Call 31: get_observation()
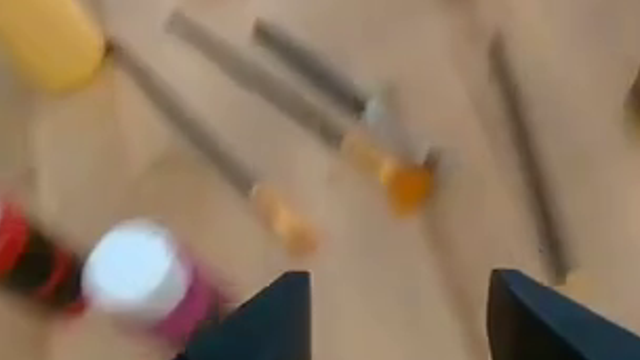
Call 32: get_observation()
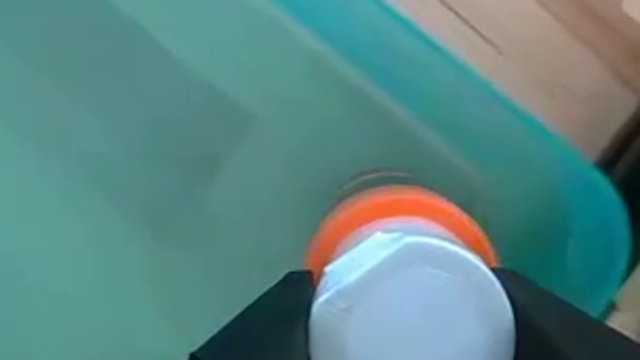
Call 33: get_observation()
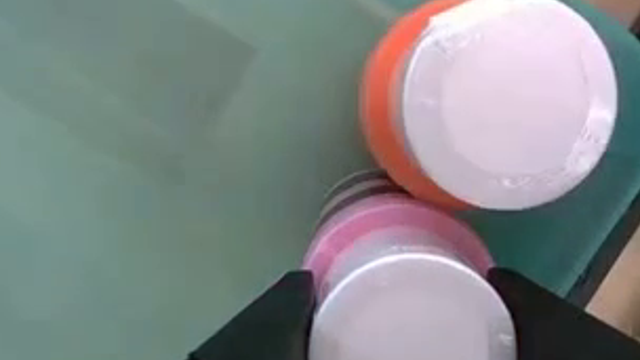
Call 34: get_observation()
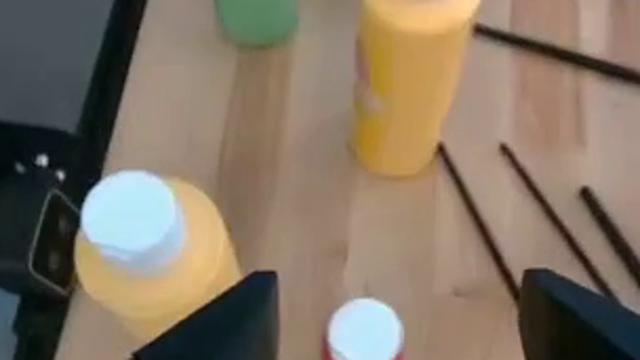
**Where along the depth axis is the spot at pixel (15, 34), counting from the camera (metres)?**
about 1.487 m

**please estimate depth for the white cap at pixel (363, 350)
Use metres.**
about 0.247 m

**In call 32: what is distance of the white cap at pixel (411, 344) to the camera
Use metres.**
about 0.088 m

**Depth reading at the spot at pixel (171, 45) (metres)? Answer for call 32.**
about 0.188 m

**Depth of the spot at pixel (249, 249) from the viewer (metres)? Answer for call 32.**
about 0.193 m

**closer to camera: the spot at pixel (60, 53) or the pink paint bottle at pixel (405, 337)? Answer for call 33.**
the pink paint bottle at pixel (405, 337)

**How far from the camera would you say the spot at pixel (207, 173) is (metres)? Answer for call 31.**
about 0.340 m

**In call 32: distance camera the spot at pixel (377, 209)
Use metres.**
about 0.109 m

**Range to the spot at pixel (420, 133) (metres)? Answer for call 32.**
about 0.191 m

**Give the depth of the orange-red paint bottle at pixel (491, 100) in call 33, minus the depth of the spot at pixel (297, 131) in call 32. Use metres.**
-0.108 m

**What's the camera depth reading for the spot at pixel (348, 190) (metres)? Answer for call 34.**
about 0.383 m

